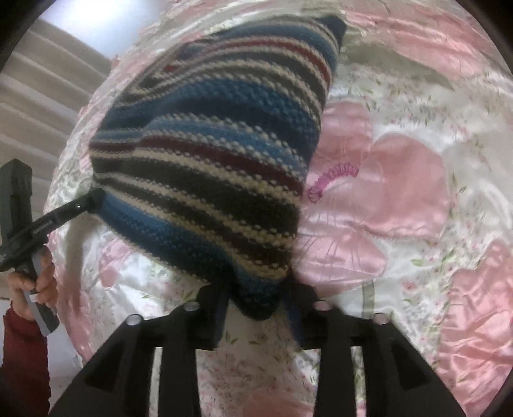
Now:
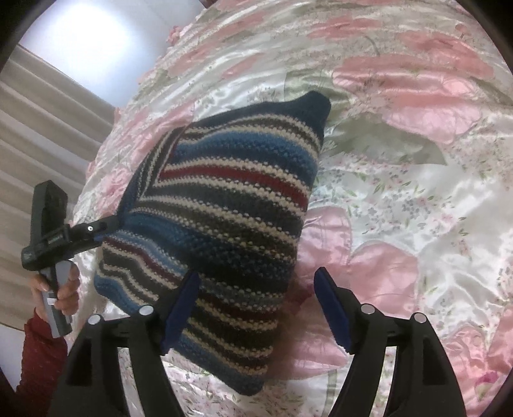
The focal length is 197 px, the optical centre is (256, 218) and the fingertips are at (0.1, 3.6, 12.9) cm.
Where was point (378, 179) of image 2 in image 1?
[393, 86]
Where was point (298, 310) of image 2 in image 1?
[320, 196]
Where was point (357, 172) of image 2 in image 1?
[372, 77]
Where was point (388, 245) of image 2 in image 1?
[410, 138]
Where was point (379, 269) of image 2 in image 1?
[405, 158]
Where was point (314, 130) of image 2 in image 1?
[334, 34]
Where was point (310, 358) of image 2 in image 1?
[338, 263]
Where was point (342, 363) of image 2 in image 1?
[378, 271]
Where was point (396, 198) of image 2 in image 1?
[412, 102]
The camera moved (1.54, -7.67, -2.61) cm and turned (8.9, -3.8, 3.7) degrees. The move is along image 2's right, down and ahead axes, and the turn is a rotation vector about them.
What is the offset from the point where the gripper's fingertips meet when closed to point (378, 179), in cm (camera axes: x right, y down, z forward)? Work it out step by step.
Same point in image 1: (393, 86)
Lens distortion: too large to triangulate
Depth by eye ≈ 15.4 cm
Right of the camera ≈ 11.3 cm
Down from the camera ≈ -3.6 cm
From the fingertips = (right, down, depth) − fingertips = (11.3, -3.6, 15.4) − (0.1, 3.6, 12.9) = (11.2, -7.2, 2.5) cm
Between the fingers? no
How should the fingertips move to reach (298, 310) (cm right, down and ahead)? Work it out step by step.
Same point in image 1: (320, 196)
Lens distortion: too large to triangulate
Depth by eye ≈ 15.3 cm
Right of the camera ≈ 3.6 cm
Down from the camera ≈ 7.9 cm
From the fingertips = (right, down, depth) − fingertips = (3.6, 7.9, 15.3) − (0.1, 3.6, 12.9) = (3.5, 4.3, 2.4) cm
Between the fingers? no
